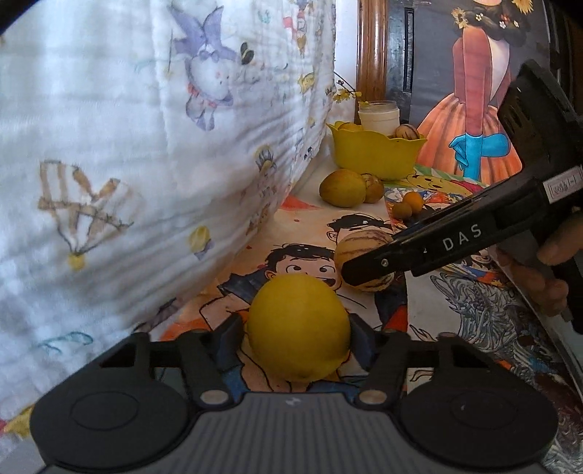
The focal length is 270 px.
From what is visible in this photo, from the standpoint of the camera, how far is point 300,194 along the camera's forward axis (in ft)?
1.28

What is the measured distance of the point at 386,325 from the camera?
0.18m

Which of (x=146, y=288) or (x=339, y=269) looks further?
(x=339, y=269)

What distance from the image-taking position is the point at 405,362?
0.247 ft

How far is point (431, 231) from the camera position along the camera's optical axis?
0.412 feet

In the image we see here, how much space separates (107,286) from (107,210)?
25 millimetres

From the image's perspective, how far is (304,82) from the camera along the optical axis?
8.86 inches

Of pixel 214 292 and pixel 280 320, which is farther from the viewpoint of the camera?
pixel 214 292

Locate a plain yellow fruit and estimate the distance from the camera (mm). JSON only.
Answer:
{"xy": [297, 328], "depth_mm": 114}

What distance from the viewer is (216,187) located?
0.12 meters

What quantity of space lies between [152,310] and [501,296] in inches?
11.03

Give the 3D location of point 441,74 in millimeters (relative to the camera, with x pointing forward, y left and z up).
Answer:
(627, -472, 568)

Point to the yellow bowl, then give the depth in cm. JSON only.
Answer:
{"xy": [372, 153], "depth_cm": 44.6}

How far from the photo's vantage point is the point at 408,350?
8.4 cm

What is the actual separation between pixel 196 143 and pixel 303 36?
18.9 centimetres

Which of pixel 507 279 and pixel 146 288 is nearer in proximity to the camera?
pixel 146 288

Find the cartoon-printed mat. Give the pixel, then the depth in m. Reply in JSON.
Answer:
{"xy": [304, 256], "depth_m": 0.250}

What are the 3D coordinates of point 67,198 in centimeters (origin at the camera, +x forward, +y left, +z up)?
(5.2, 6.1, 1.4)

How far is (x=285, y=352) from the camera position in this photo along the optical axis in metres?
0.12

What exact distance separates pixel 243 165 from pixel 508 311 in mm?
247
